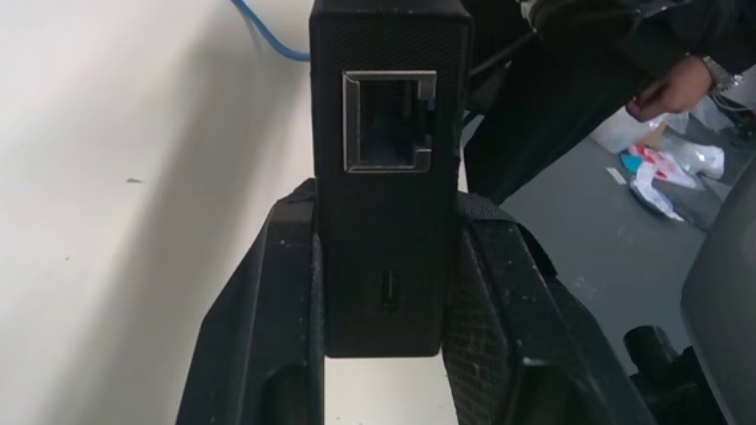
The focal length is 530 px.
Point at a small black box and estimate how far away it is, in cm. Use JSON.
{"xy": [384, 166], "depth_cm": 7.5}
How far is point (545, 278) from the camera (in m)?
0.07
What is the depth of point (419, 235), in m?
0.08
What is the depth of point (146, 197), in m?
0.21
